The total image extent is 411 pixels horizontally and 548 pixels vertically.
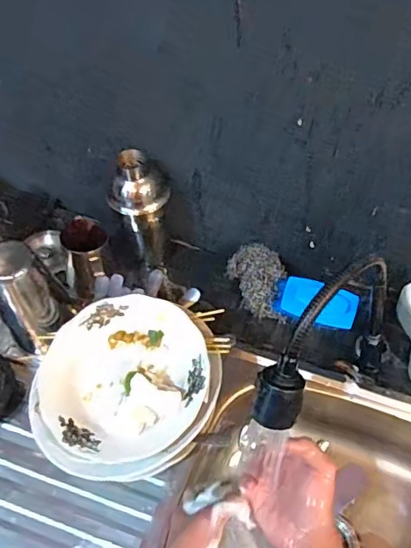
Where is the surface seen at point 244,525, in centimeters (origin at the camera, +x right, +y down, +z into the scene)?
(4.1, 25.9, 51.4)

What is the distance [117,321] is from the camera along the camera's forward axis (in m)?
0.610

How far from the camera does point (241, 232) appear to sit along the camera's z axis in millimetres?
742

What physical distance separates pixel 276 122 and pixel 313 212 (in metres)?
0.137

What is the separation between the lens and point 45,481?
63.4 cm

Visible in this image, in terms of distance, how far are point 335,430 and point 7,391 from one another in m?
0.487

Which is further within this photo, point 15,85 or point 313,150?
point 15,85

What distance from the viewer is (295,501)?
505 mm

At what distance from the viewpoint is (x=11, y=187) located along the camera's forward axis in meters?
0.858

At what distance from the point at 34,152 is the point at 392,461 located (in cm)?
71.6

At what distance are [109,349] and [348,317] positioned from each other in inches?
12.53

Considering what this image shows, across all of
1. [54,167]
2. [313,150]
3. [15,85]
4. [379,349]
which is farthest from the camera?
[54,167]

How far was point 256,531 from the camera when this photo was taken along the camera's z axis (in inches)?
20.53

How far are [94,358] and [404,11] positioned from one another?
48.8 centimetres

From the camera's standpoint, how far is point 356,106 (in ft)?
1.729

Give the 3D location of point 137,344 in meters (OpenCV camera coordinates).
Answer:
(-0.078, 0.083, 0.605)

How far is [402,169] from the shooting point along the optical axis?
0.552 meters

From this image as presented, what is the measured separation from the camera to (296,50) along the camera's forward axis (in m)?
0.530

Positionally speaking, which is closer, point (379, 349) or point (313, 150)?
point (313, 150)

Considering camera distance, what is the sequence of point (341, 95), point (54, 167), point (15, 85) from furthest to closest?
1. point (54, 167)
2. point (15, 85)
3. point (341, 95)

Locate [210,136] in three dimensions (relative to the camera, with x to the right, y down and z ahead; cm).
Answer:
(0.9, -17.8, 66.3)

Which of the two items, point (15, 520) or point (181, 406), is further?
point (15, 520)

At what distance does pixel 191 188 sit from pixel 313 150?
21.1 cm
